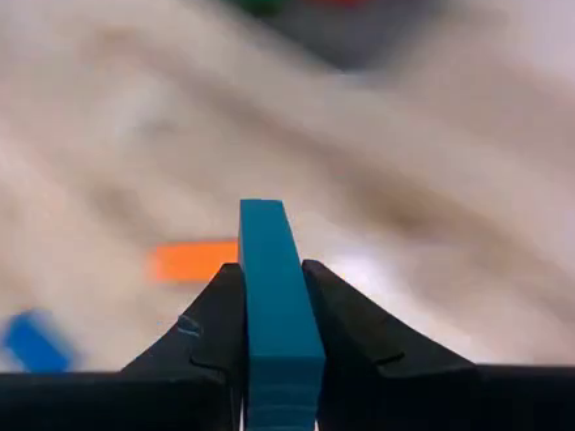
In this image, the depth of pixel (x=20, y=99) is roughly 0.331 m.
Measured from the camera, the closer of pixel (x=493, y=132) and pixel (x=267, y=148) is pixel (x=493, y=132).
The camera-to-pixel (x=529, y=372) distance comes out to 0.039 m.
